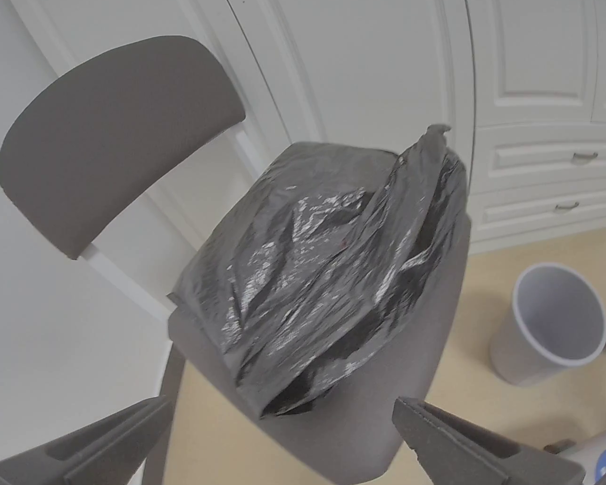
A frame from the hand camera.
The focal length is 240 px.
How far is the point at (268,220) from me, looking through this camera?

Around 31.1 centimeters.

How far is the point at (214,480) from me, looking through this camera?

Around 46.8 centimeters.

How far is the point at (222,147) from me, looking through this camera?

Around 49.9 centimeters.

